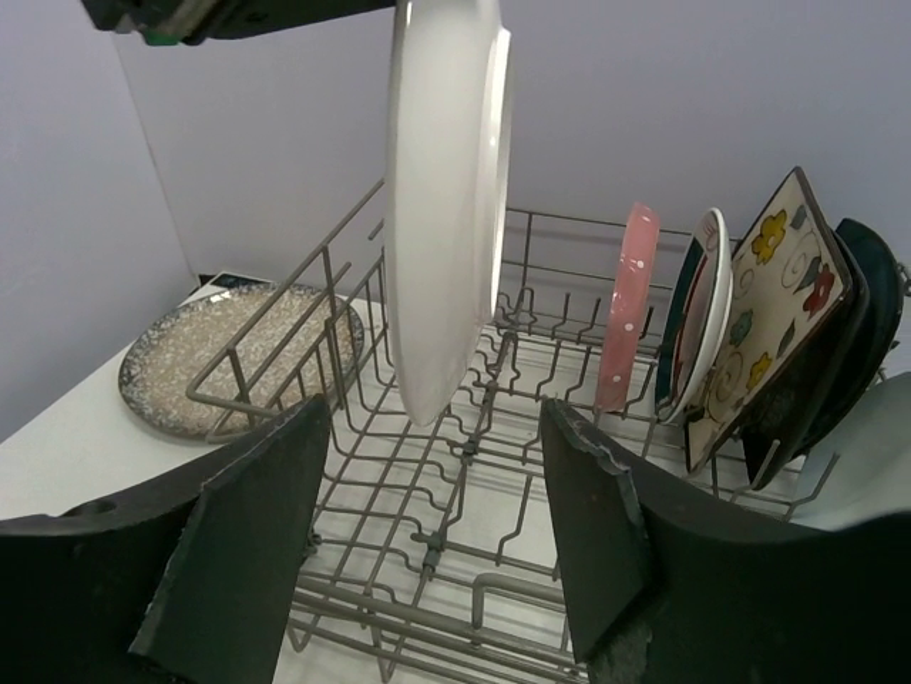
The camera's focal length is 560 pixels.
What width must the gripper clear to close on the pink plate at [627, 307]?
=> roughly 30 millimetres
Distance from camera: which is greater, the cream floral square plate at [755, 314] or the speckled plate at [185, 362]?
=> the speckled plate
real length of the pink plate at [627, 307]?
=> roughly 177 millimetres
